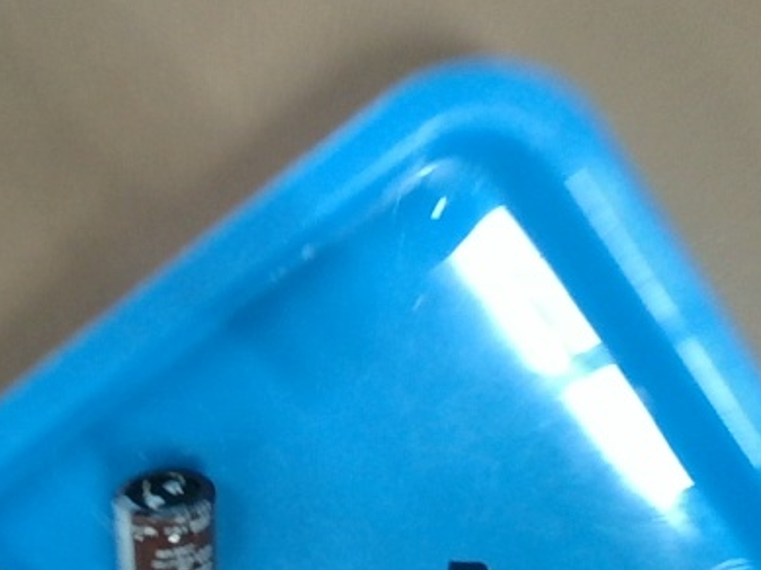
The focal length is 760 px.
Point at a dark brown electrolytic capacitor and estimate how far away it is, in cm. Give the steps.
Position in the image: (169, 557)
Opposite edges: (118, 560), (216, 560)
Size in pixels = 216 − 118 = 98 px
True size ≈ 2.8 cm
Depth = focal length × true size ÷ size in pixels = 760 × 2.8 ÷ 98 = 21.7 cm
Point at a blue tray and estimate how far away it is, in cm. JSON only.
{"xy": [458, 406], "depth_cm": 22.4}
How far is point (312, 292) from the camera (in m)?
0.216
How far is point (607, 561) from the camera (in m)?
0.237
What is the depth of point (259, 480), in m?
0.233
